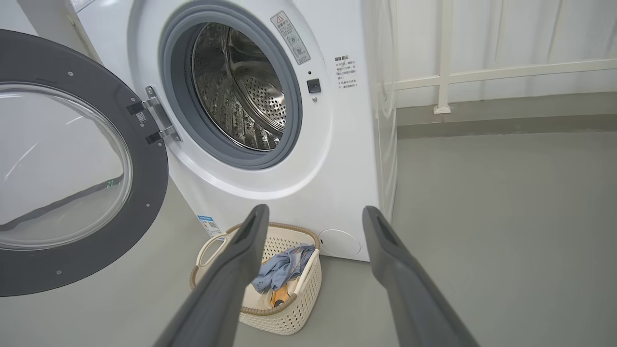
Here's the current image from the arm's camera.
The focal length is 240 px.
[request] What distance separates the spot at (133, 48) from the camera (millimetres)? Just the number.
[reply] 468
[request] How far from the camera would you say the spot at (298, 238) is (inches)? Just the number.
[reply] 23.5
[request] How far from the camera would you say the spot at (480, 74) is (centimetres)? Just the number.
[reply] 95.2
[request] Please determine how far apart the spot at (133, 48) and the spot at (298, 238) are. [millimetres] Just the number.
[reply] 542
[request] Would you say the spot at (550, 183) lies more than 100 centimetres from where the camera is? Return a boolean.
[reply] false
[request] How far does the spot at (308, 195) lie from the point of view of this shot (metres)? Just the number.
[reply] 0.521
